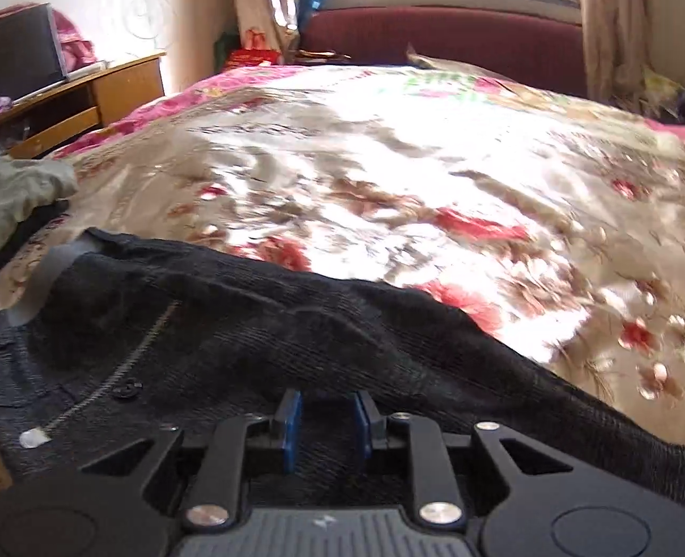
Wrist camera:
Query: how far is the spot at (567,432) from the bedspread @ (382,161) in real life
Result: 39 cm
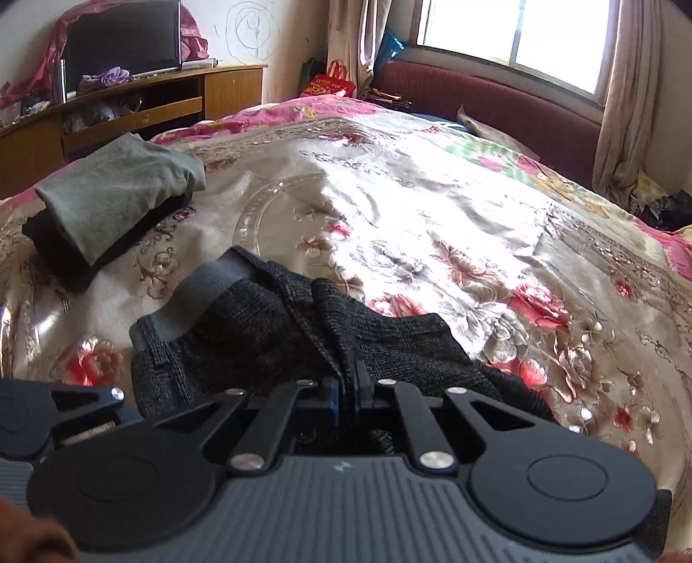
Query: how far is the red bag @ (329,82) from the wooden cabinet @ (182,100) in real life
Result: 132 cm
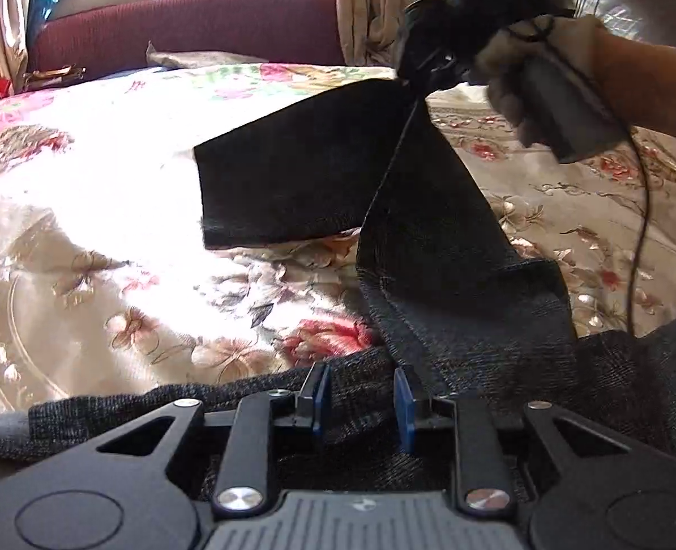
Query: how far is the spot at (170,321) from the spot at (141,401) in real life
Result: 8 cm
